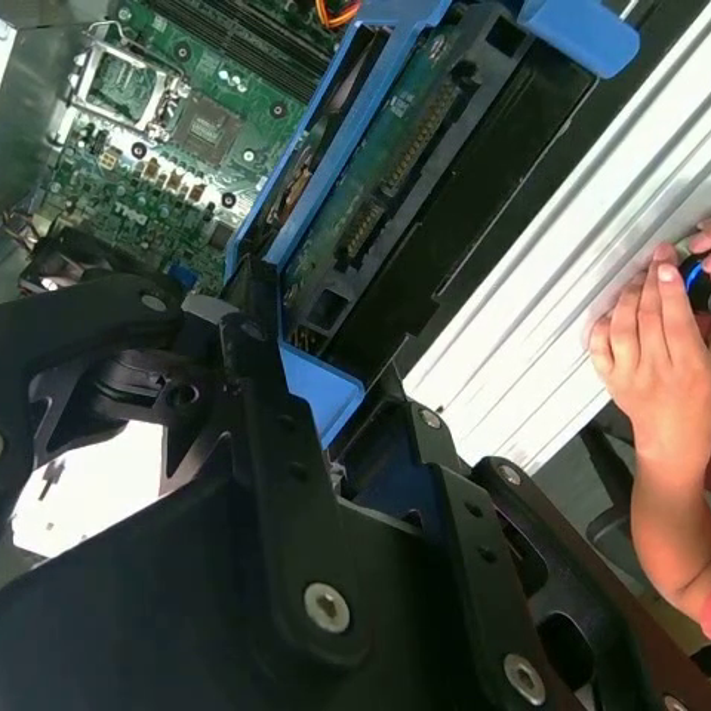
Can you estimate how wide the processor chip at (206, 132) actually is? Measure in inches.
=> Around 1.6 inches
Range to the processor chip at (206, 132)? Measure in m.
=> Around 0.424 metres
